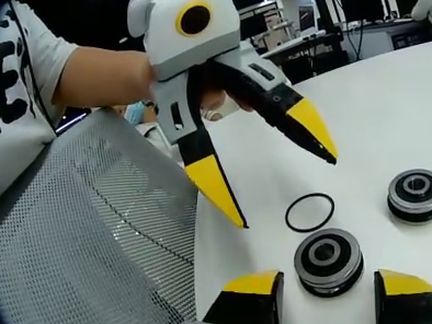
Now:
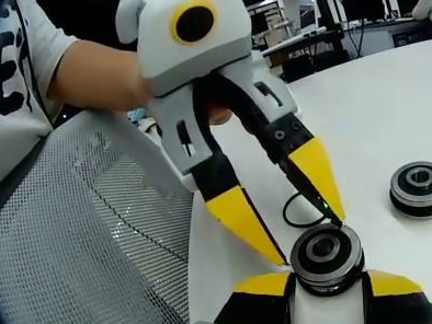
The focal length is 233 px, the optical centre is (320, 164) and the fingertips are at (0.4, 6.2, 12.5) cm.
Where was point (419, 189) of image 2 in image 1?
[415, 197]
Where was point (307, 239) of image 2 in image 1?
[309, 243]
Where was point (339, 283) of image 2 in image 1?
[340, 285]
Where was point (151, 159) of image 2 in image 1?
[152, 160]
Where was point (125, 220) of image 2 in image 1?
[129, 223]
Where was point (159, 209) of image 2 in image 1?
[162, 211]
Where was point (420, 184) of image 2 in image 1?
[416, 191]
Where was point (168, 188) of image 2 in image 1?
[171, 191]
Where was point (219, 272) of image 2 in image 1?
[227, 274]
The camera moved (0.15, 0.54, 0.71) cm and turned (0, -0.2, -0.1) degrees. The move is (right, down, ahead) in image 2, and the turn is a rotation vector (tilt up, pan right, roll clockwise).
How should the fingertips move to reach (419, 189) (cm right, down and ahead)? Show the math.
Same point in image 1: (415, 197)
Lens distortion: small
With the camera's turn undone = (415, 197) rotated by (0, 0.2, 0.1) degrees = (416, 197)
Shift in y = 197 - 189 = 8 px, too small to triangulate
Depth ≈ 13.8 cm
Right of the camera ≈ 6.3 cm
Down from the camera ≈ 1.6 cm
From the fingertips = (right, down, depth) - fingertips = (6.3, 1.6, 13.8) - (0.4, 6.2, 12.5) = (5.9, -4.6, 1.3) cm
Between the fingers? no
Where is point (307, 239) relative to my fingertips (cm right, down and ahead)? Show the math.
Same point in image 1: (309, 243)
Lens distortion: small
With the camera's turn undone = (309, 243) rotated by (0, 0.2, 0.1) degrees = (310, 243)
Shift in y = 243 - 239 = 4 px, too small to triangulate
Depth ≈ 13.2 cm
Right of the camera ≈ -0.8 cm
Down from the camera ≈ 4.4 cm
From the fingertips = (right, down, depth) - fingertips = (-0.8, 4.4, 13.2) - (0.4, 6.2, 12.5) = (-1.2, -1.8, 0.7) cm
Between the fingers? maybe
